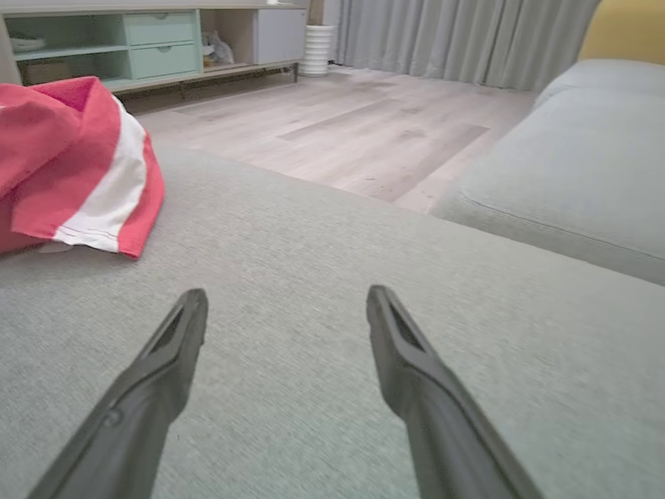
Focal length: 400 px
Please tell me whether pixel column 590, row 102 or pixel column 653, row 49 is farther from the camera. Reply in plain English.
Pixel column 653, row 49, it's more distant.
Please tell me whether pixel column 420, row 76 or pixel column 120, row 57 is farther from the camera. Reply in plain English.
Pixel column 420, row 76, it's more distant.
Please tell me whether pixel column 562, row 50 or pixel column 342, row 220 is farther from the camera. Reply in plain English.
Pixel column 562, row 50, it's more distant.
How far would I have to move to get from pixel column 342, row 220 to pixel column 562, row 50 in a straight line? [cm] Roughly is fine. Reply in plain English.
~346 centimeters
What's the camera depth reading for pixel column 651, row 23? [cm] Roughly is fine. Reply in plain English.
It's 214 centimeters away.
